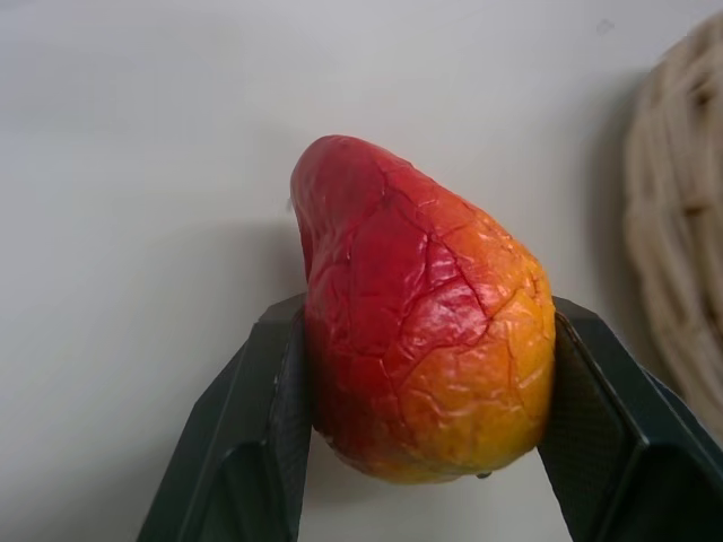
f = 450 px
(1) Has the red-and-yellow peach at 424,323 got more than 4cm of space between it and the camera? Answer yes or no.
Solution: Yes.
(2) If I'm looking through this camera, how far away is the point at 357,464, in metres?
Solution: 0.073
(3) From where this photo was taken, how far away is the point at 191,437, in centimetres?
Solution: 6.0
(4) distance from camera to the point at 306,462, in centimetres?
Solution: 7.5
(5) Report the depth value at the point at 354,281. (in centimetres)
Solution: 7.1
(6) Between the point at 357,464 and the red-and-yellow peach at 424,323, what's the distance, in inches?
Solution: 1.1
